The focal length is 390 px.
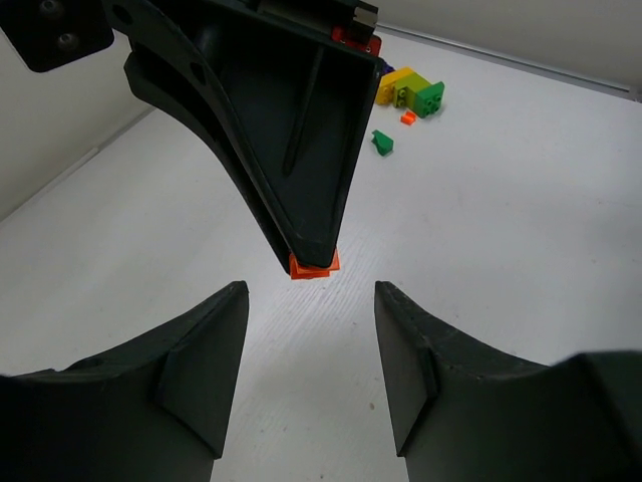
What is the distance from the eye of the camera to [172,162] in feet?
1.752

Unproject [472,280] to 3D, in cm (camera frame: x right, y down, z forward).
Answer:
(15.8, 3.6, 41.4)

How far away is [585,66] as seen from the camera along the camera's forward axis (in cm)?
63.0

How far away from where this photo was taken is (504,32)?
2.155 ft

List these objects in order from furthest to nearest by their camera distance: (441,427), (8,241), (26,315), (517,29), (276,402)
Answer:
(517,29) > (8,241) > (26,315) > (276,402) > (441,427)

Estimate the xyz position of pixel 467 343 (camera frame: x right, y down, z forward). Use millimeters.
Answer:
(31, 21, 85)

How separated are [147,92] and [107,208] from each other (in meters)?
0.375

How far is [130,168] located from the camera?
531 mm

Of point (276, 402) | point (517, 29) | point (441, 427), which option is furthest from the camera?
point (517, 29)

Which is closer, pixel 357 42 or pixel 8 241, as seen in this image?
pixel 357 42

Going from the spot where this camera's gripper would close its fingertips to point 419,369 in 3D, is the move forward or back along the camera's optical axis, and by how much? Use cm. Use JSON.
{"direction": "back", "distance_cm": 7.4}

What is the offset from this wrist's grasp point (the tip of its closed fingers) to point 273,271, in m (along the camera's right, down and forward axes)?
(-0.049, 0.011, 0.281)

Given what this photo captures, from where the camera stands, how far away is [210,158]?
534 millimetres

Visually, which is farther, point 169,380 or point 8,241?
point 8,241

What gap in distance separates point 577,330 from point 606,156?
26.7cm

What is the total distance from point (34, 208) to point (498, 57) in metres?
0.743

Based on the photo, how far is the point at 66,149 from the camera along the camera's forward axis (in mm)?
536

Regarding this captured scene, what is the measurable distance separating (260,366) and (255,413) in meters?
0.042

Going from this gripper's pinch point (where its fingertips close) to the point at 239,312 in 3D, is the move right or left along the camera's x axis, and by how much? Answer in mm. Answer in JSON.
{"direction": "left", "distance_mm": 24}

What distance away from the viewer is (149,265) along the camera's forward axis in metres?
0.441

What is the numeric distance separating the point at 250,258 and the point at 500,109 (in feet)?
1.375

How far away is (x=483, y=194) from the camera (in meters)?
0.479

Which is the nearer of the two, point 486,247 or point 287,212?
point 287,212

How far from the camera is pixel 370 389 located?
357mm

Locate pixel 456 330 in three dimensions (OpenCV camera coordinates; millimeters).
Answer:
(32, 20, 94)

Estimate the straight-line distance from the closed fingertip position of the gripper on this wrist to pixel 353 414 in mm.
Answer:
239

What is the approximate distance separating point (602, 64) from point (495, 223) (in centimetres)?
39.2
